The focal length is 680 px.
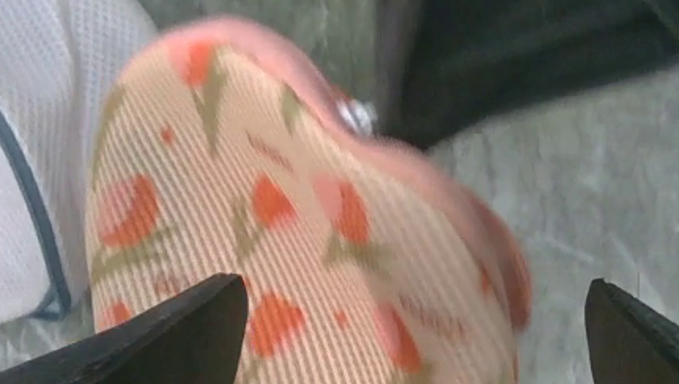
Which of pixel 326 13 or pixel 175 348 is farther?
pixel 326 13

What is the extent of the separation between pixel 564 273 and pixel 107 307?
19.6 centimetres

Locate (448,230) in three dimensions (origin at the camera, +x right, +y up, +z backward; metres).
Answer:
(0.026, -0.009, -0.158)

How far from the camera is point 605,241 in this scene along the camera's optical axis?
308 millimetres

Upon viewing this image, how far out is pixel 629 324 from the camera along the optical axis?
0.352ft

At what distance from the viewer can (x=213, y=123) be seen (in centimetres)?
20.7

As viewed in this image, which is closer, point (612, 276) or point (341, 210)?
point (341, 210)

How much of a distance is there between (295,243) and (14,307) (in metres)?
0.22

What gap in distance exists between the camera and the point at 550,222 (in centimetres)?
31.6

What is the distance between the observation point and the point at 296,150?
178 mm

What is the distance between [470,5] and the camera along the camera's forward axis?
0.415ft

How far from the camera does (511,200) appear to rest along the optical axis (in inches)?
12.70

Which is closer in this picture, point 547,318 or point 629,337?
point 629,337

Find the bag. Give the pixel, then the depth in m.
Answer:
(312, 367), 0.191 m

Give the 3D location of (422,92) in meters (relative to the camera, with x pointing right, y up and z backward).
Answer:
(0.019, 0.022, -0.149)

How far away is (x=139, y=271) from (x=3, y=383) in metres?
0.14

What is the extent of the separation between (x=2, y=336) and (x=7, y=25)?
155 mm

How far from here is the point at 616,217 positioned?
30.9 cm
